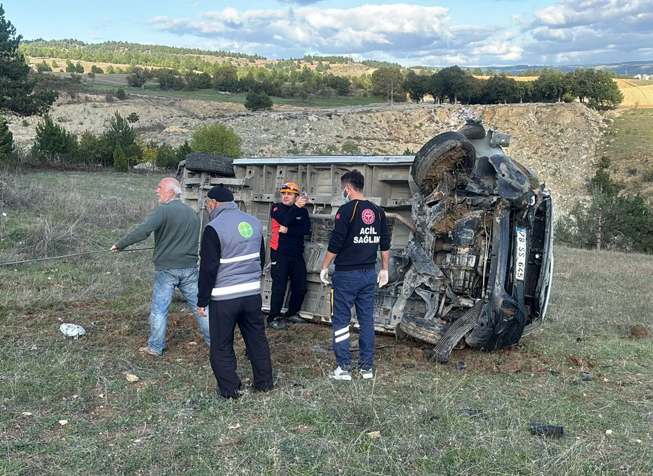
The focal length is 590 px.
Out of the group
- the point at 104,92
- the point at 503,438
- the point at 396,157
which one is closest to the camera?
the point at 503,438

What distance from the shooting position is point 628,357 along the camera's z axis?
6547mm

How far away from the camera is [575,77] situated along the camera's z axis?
2773 inches

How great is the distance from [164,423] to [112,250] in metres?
2.33

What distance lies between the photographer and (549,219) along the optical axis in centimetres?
718

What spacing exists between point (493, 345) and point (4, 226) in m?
9.88

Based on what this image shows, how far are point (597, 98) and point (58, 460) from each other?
75563 millimetres

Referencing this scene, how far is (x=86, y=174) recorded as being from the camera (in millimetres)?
26672

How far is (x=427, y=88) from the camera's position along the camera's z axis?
7931 centimetres

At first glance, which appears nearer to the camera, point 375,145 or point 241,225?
point 241,225

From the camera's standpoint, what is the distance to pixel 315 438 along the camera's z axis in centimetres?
402

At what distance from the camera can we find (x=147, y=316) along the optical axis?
7645 mm

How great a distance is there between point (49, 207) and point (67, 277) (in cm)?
514

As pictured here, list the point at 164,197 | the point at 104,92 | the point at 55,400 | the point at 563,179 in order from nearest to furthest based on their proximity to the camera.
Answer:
the point at 55,400 < the point at 164,197 < the point at 563,179 < the point at 104,92

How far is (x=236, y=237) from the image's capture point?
489 centimetres

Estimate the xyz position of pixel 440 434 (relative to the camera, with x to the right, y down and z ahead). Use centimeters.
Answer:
(78, 134, 407)

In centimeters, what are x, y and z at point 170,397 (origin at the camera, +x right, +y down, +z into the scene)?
(-128, 131, 487)

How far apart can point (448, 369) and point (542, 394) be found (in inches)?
39.7

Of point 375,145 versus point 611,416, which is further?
point 375,145

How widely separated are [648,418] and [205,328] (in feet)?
13.1

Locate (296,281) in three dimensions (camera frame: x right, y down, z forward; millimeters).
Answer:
(-397, 581, 7852)

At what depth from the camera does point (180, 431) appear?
13.5 ft
